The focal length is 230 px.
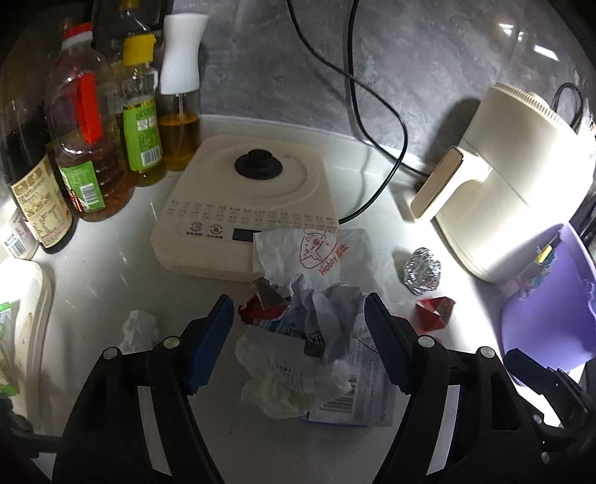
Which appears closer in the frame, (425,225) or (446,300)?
(446,300)

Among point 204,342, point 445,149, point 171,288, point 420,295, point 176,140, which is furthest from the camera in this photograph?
point 445,149

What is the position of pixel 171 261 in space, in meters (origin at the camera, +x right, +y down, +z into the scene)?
(-0.100, 0.018, 0.161)

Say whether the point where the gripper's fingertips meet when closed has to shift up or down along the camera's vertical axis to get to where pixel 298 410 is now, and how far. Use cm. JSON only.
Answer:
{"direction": "down", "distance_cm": 6.7}

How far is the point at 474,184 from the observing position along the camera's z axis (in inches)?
9.16

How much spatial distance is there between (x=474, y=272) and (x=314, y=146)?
0.305 meters

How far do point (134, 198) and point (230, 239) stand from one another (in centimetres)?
15.8

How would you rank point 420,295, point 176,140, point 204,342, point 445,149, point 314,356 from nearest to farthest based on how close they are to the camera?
point 204,342, point 314,356, point 420,295, point 176,140, point 445,149

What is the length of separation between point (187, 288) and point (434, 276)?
23.3 cm

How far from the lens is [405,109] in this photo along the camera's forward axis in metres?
0.291

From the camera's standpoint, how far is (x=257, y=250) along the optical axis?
18.1 centimetres

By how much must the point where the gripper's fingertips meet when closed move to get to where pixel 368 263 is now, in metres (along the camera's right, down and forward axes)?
(0.057, -0.016, 0.048)

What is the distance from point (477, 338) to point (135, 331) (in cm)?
34.2

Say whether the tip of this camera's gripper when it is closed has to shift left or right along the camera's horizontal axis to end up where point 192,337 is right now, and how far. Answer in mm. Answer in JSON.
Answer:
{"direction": "left", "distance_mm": 41}

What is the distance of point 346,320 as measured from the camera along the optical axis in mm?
114

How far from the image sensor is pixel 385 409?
0.120 meters

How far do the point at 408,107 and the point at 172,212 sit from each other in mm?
360

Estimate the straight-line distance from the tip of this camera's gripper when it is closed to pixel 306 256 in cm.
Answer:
5.0

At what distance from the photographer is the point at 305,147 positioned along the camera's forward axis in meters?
0.322

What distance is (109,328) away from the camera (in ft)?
0.424

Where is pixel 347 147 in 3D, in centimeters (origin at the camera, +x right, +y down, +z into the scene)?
(7.9, -14.5, 33.4)

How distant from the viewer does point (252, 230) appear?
19.5 centimetres

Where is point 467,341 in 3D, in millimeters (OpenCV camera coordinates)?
(195, 117, 189)

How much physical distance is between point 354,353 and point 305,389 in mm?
51

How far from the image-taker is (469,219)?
0.804 feet

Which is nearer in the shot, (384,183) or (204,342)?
(204,342)

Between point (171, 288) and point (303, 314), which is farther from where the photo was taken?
point (171, 288)
